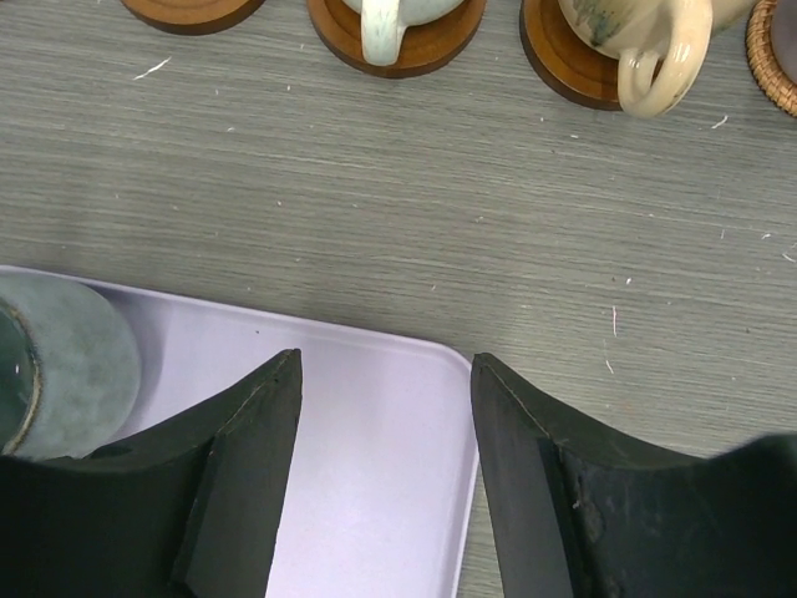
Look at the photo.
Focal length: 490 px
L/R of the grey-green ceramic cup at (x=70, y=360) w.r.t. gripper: Left
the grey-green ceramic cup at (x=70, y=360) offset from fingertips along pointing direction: 0.033 m
